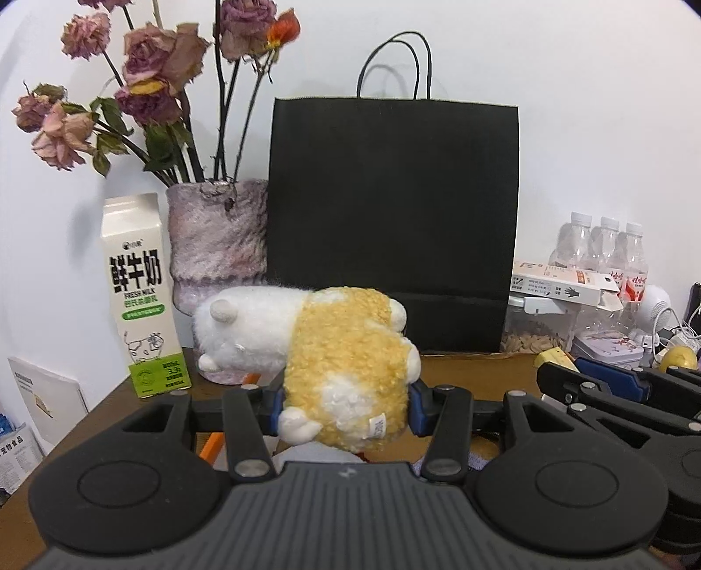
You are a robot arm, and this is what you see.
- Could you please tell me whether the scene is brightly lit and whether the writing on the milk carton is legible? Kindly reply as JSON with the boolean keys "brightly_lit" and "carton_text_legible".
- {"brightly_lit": true, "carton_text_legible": true}
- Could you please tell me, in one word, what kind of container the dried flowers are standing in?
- Vase
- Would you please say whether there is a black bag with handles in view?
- Yes, there is.
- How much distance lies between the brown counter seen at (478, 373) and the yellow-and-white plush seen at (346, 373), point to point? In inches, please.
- Estimated: 10.0 inches.
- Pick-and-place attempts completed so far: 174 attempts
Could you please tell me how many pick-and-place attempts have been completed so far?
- So far, 174 attempts have been completed.
